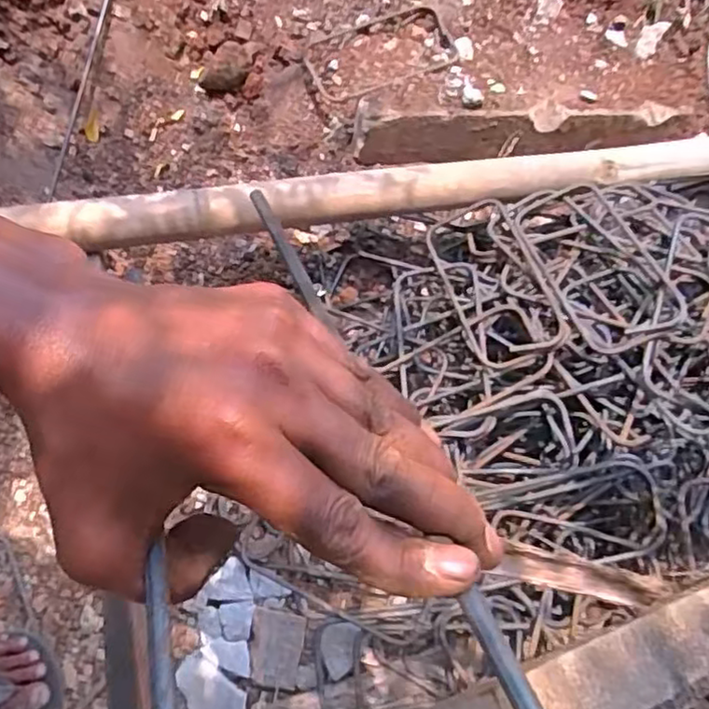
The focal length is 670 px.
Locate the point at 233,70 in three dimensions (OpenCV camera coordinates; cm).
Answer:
(-19.8, -46.4, 107.0)

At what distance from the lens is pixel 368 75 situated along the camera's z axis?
1065mm

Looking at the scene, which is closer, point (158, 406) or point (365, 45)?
point (158, 406)

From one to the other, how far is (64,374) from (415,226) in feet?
3.064

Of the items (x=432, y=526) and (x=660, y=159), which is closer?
(x=432, y=526)

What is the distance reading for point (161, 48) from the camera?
1061 millimetres

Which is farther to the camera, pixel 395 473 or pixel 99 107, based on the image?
pixel 99 107

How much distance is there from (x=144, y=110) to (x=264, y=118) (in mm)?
195

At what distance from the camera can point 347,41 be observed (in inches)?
42.44

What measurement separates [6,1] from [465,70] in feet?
2.395

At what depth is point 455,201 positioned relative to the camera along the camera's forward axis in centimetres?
95.4

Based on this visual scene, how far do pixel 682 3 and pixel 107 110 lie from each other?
1096mm

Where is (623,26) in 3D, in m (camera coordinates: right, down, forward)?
(0.508, -0.623, 1.297)

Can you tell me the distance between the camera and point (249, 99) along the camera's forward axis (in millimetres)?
1084

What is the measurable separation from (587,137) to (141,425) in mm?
1196

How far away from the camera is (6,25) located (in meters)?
0.979

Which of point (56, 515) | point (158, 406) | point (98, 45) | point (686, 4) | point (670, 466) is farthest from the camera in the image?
point (686, 4)

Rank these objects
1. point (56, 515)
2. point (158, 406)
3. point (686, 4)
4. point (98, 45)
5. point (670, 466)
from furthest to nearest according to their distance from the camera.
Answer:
point (686, 4), point (98, 45), point (670, 466), point (56, 515), point (158, 406)

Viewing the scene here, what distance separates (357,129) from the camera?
1045 mm

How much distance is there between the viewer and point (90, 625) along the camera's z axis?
884 millimetres

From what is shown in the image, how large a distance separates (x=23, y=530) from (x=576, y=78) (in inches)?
46.47

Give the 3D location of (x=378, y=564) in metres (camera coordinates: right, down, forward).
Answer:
(0.007, 0.065, 0.210)

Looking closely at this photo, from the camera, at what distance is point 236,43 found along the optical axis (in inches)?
42.32
